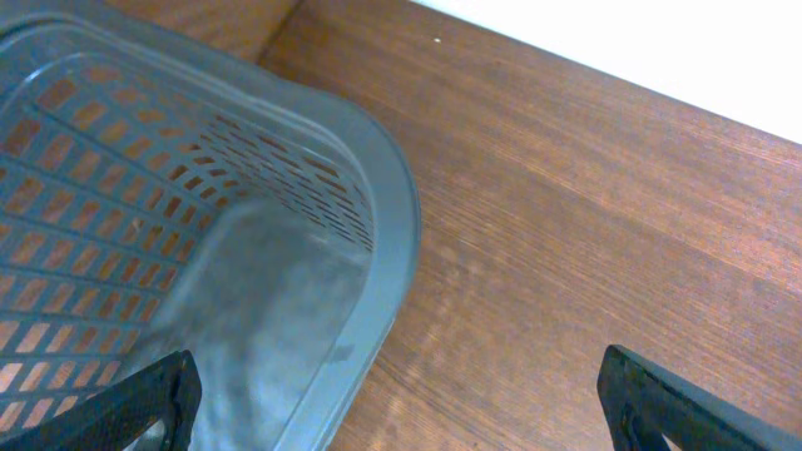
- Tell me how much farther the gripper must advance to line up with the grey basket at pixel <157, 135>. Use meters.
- 0.259m
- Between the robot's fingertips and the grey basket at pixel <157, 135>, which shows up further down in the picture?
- the robot's fingertips
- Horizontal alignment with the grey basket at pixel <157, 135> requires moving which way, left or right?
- left
